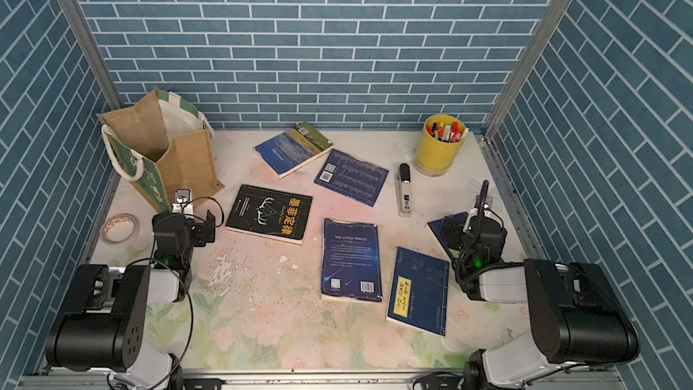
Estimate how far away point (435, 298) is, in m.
0.878
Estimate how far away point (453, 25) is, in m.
0.994
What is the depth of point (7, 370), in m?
0.743
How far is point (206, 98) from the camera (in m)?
1.180
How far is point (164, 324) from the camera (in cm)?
85.2
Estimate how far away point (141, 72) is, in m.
1.098
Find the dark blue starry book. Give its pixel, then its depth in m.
(351, 258), 0.947 m
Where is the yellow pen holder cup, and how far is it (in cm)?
(434, 157), 107.0 cm
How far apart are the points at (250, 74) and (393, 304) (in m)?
0.728
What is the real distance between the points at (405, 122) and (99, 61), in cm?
94.0
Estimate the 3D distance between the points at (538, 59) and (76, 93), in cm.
124.0
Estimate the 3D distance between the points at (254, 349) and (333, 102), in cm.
72.5
